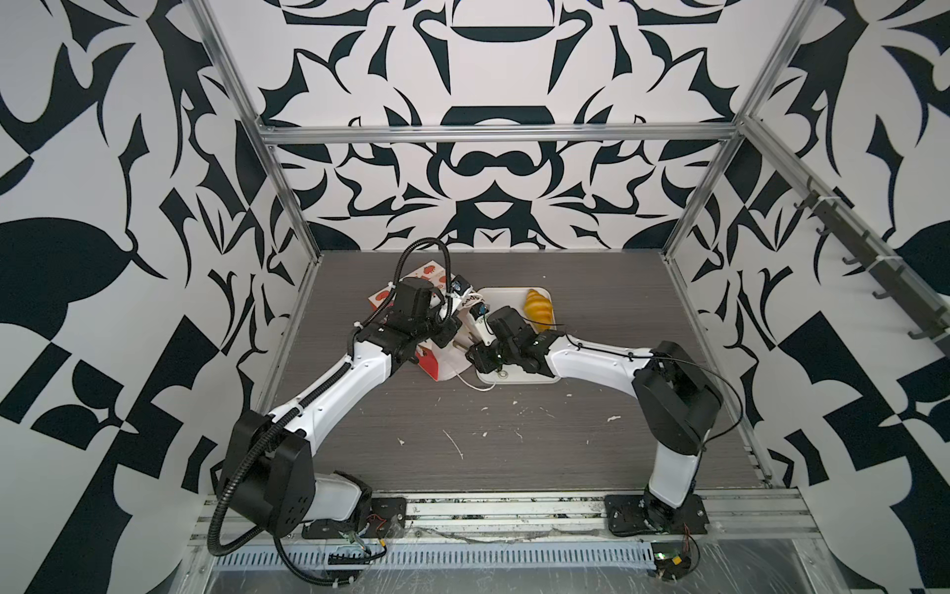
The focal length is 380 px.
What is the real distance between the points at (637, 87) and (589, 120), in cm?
12.4
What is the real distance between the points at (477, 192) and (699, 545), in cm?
96.3
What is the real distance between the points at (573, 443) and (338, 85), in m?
0.986
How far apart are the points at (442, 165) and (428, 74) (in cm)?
23.7
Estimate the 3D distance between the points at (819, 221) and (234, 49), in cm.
124.4
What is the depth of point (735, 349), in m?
0.963
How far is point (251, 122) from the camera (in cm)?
91.9
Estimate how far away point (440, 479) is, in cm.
80.9
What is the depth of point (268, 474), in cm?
41.3
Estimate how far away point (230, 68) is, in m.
0.823
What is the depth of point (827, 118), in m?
0.726
